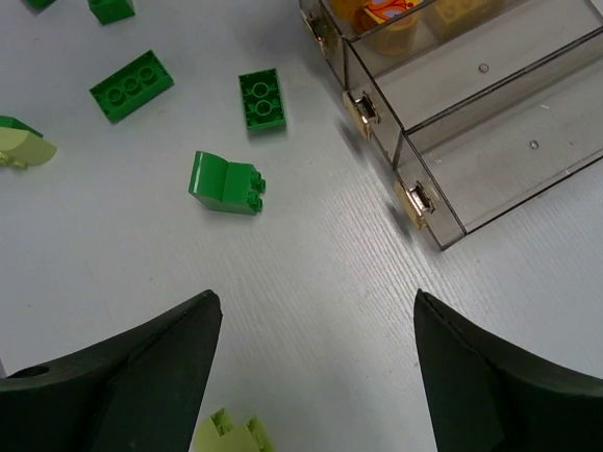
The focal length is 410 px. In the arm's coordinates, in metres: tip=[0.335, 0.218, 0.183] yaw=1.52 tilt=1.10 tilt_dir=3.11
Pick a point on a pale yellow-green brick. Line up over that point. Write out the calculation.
Pale yellow-green brick: at (234, 450)
Where the gripper would land: (332, 323)
Offset right in the image ≈ -0.063 m
Offset up in the image ≈ -0.085 m
Image right, in the arm's axes = (cos(yaw), sin(yaw)) = (cos(1.52), sin(1.52)) = (0.051, 0.999)
Image up, in the arm's axes = (-sin(yaw), cos(yaw)) = (-0.999, 0.051)
Move = offset right * image right + offset up * image up = -0.063 * (0.051, 0.999) + (-0.085) * (-0.999, 0.051) = (0.082, -0.067) m
New position = tip + move = (0.335, 0.218) + (0.082, -0.067) = (0.417, 0.151) m
Length of the move = sqrt(0.082^2 + (-0.067)^2) = 0.106 m
Lined up already (within 0.02 m)? 0.106 >= 0.02, so no
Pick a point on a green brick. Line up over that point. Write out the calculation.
Green brick: at (227, 182)
Where the gripper would land: (332, 323)
Offset right in the image ≈ -0.077 m
Offset up in the image ≈ 0.102 m
Image right, in the arm's axes = (cos(yaw), sin(yaw)) = (cos(1.52), sin(1.52)) = (0.051, 0.999)
Image up, in the arm's axes = (-sin(yaw), cos(yaw)) = (-0.999, 0.051)
Move = offset right * image right + offset up * image up = -0.077 * (0.051, 0.999) + 0.102 * (-0.999, 0.051) = (-0.106, -0.072) m
New position = tip + move = (0.335, 0.218) + (-0.106, -0.072) = (0.229, 0.146) m
Length of the move = sqrt((-0.106)^2 + (-0.072)^2) = 0.128 m
Lined up already (within 0.02 m)? 0.128 >= 0.02, so no
